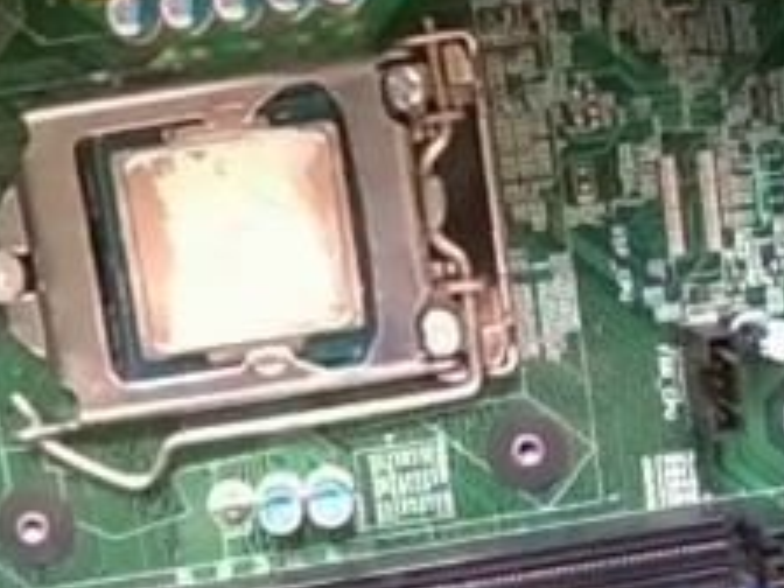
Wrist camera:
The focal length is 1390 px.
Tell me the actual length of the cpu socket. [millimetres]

73 millimeters

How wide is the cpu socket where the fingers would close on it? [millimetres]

51 millimeters

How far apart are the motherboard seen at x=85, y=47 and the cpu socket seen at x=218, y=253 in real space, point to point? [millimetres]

35 millimeters

